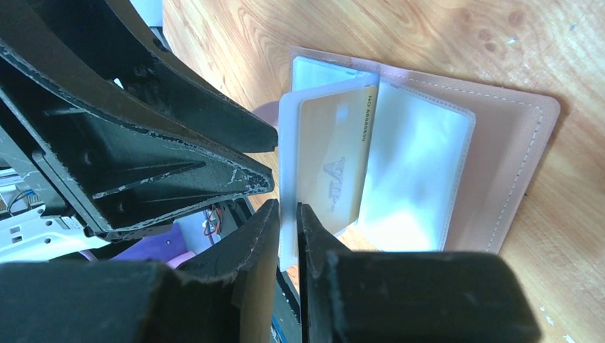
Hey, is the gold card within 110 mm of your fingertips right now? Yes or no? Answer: yes
